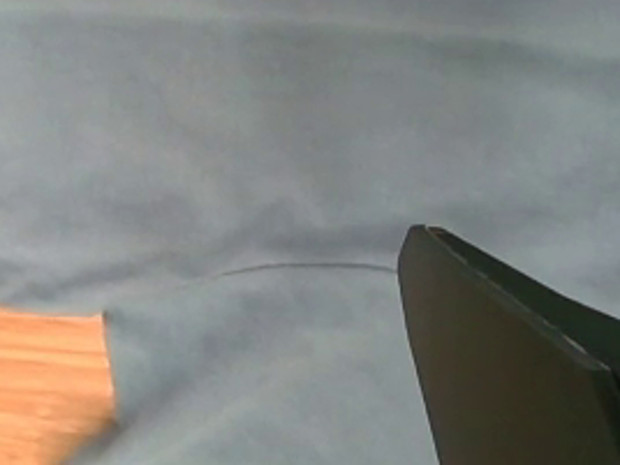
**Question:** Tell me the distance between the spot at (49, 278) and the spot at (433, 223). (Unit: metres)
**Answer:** 0.139

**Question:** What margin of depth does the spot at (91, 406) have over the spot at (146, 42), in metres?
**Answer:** 0.048

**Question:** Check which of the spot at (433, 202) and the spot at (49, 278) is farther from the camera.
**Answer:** spot at (49, 278)

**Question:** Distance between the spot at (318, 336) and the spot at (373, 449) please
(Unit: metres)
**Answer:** 0.040

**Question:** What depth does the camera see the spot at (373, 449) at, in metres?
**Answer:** 0.305

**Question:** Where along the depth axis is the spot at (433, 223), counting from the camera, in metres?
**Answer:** 0.277

